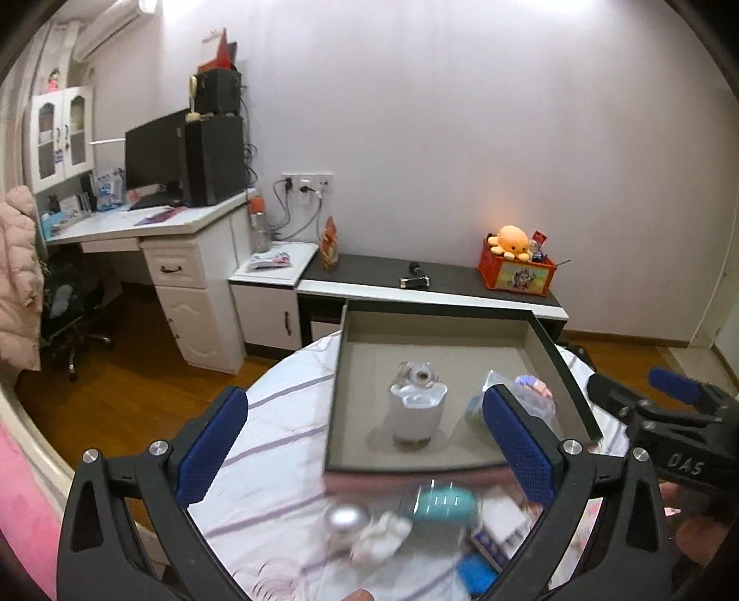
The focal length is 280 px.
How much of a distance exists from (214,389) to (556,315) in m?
1.535

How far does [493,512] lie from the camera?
7.08 inches

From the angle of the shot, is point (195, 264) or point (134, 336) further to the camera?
point (134, 336)

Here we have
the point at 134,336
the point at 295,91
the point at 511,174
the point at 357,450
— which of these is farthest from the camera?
the point at 134,336

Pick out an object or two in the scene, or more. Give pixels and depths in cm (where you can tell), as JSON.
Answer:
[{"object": "clear glass bottle", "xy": [418, 375]}, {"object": "teal ribbed cylinder", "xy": [446, 504], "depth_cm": 16.9}, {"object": "white plastic cup", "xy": [416, 416], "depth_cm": 24.4}]

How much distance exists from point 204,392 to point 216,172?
93.7 centimetres

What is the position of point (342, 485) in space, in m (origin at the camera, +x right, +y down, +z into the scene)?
(-0.016, 0.149, 0.200)

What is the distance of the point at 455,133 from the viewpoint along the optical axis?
1008 millimetres

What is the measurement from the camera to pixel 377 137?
106.1 cm

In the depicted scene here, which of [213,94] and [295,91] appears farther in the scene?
[295,91]

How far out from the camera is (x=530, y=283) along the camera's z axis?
111.6 cm

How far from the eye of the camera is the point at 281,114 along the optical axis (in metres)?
1.024

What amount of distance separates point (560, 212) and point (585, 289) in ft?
1.733

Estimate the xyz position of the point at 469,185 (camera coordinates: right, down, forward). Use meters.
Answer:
(0.475, -0.528, 1.125)

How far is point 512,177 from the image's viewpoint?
1.069 metres

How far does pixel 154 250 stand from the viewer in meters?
0.846

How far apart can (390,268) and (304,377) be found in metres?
0.972

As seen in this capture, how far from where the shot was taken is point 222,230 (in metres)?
0.987
